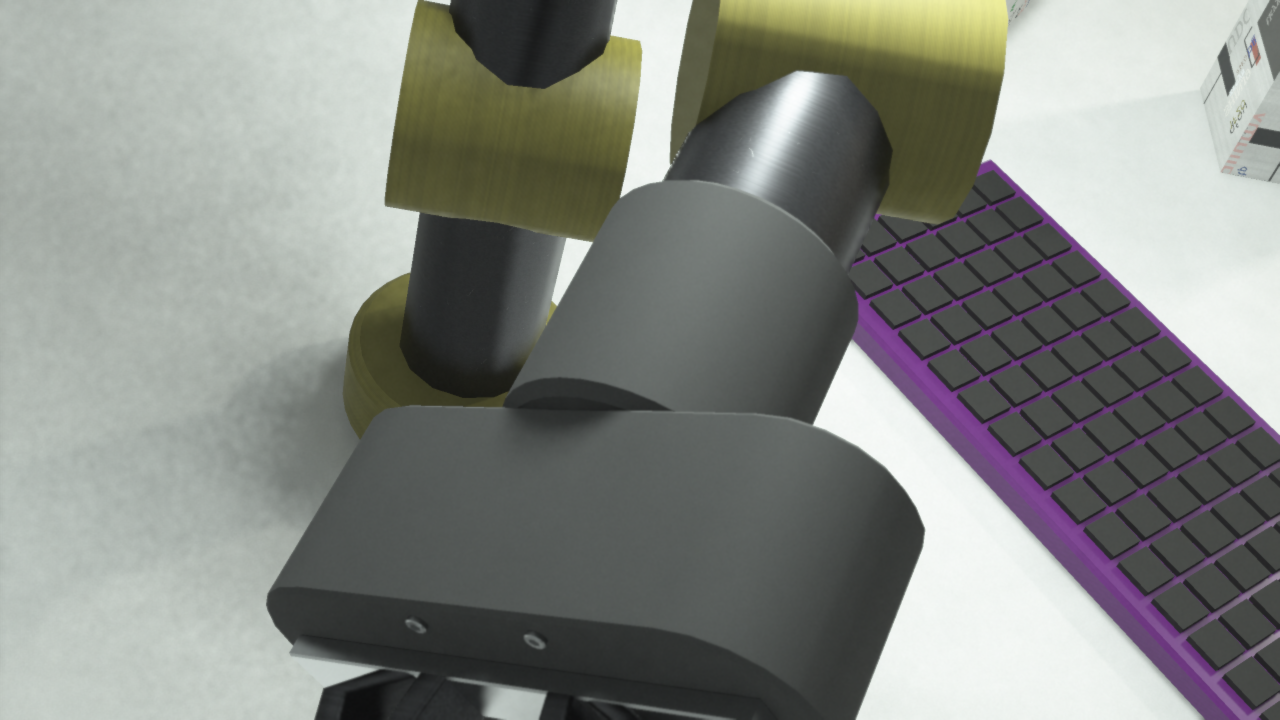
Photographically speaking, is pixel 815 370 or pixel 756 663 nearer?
pixel 756 663

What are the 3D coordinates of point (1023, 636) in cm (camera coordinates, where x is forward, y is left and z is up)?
(69.8, -14.6, -10.5)

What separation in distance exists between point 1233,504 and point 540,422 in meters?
0.427

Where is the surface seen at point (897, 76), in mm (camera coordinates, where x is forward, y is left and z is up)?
(461, -65, 71)

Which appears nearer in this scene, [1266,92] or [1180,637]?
[1180,637]

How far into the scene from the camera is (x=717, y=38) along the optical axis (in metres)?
0.456

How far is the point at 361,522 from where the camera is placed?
1.366ft

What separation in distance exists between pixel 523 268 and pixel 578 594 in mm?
275

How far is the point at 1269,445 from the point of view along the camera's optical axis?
2.521ft

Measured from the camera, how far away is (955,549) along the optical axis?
0.720 meters

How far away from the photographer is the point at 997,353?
77.2cm

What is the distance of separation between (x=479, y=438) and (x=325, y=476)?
280mm

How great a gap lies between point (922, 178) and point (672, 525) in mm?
150

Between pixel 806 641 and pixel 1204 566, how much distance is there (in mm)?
418

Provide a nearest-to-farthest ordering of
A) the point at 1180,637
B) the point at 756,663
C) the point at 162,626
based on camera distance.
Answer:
the point at 756,663 → the point at 162,626 → the point at 1180,637

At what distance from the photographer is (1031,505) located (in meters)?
0.726

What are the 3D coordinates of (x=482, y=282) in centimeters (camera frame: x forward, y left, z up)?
(63.0, 5.4, 2.7)

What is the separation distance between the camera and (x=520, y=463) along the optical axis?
40.2cm

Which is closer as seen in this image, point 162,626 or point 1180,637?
point 162,626

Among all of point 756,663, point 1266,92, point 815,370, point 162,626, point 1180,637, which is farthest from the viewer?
point 1266,92

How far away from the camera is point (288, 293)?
2.424ft

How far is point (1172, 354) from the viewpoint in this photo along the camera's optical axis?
0.793 meters

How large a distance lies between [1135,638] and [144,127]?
1.508ft
